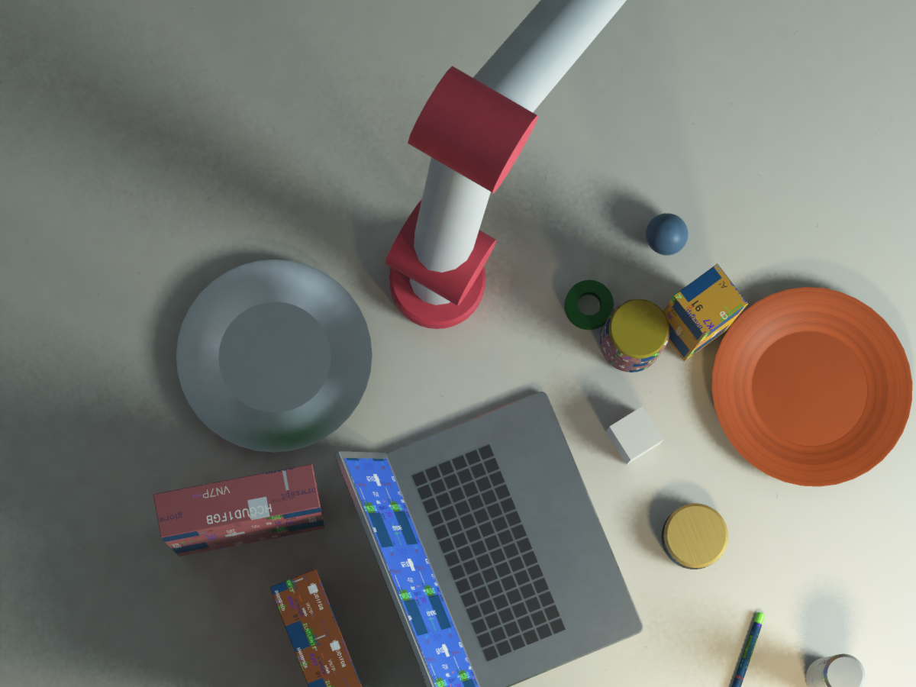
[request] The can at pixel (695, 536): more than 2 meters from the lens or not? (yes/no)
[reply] yes
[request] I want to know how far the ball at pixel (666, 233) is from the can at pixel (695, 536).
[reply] Measured in 3D, the distance from the ball at pixel (666, 233) to the can at pixel (695, 536) is 0.40 meters.
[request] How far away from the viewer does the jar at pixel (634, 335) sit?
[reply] The jar at pixel (634, 335) sits 3.11 meters from the camera.
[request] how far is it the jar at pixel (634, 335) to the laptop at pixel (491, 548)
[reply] The estimated distance from the laptop at pixel (491, 548) to the jar at pixel (634, 335) is 0.34 meters.
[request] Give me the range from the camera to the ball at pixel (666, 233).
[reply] The distance from the camera to the ball at pixel (666, 233) is 3.19 meters.
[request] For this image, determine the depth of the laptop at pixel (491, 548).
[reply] The laptop at pixel (491, 548) has a depth from the camera of 3.15 meters.
